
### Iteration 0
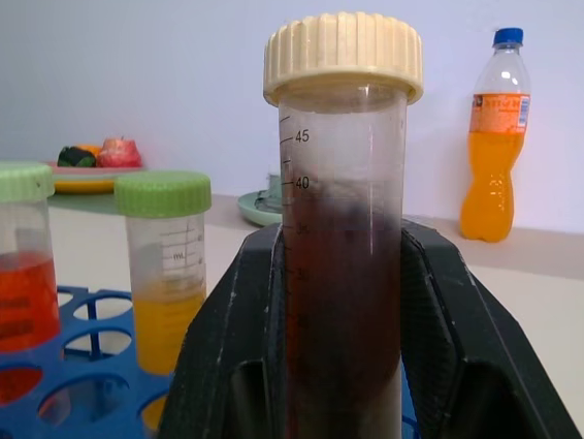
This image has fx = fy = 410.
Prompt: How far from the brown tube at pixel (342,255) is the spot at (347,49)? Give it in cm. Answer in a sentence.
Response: The brown tube at pixel (342,255) lies at a distance from the spot at (347,49) of about 3.9 cm.

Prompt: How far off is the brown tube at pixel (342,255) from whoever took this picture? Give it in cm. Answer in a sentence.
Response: Along the camera's viewing axis, the brown tube at pixel (342,255) is 8.1 cm out.

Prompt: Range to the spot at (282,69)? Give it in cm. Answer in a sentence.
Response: From where the picture was taken, the spot at (282,69) is about 7.9 cm away.

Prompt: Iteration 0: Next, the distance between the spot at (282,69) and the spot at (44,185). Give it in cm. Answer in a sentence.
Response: Going straight from the spot at (282,69) to the spot at (44,185) covers 12.6 cm.


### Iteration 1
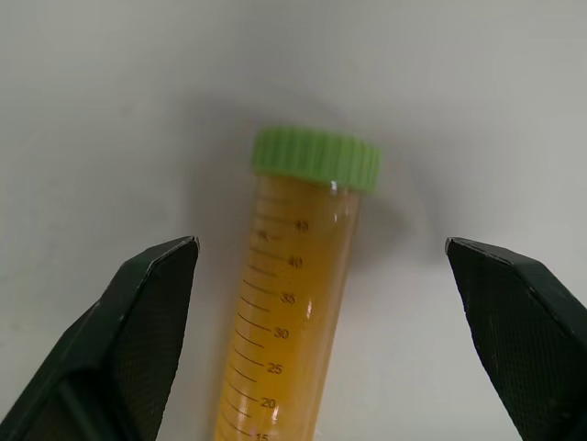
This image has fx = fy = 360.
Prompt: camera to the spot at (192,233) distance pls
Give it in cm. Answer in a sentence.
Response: From the lens, the spot at (192,233) is about 12.0 cm away.

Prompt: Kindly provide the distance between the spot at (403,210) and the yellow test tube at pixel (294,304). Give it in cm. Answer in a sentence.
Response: The Euclidean distance from the spot at (403,210) to the yellow test tube at pixel (294,304) measures 4.8 cm.

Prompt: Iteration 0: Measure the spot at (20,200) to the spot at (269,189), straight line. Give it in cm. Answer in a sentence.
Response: The direct distance between the spot at (20,200) and the spot at (269,189) works out to 43.1 cm.

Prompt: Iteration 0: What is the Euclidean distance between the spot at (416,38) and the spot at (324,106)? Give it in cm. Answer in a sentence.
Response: A straight line from the spot at (416,38) to the spot at (324,106) would be 2.5 cm long.

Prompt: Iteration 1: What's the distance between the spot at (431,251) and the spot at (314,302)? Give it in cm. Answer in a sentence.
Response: In the real scene, the spot at (431,251) and the spot at (314,302) are separated by 4.5 cm, point to point.

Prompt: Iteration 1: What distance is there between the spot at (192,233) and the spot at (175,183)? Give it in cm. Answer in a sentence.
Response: The real-world distance between the spot at (192,233) and the spot at (175,183) is approximately 1.8 cm.

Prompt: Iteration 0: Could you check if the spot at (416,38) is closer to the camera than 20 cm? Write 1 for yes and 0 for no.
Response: 1

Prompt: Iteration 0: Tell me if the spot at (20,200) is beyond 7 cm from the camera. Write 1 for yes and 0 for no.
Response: 1

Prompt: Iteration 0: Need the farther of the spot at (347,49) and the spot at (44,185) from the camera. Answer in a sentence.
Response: Comparing the spot at (44,185) and the spot at (347,49), the more distant object is the spot at (44,185).

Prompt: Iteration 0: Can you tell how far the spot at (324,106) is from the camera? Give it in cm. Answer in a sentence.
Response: The spot at (324,106) lies at roughly 7.9 cm from the camera.

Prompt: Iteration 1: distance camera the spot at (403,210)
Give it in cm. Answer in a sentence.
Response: Measured from the camera, the spot at (403,210) is 11.6 cm away.

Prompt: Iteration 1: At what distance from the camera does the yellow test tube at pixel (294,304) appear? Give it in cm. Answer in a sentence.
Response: The camera sees the yellow test tube at pixel (294,304) at a depth of 9.5 cm.

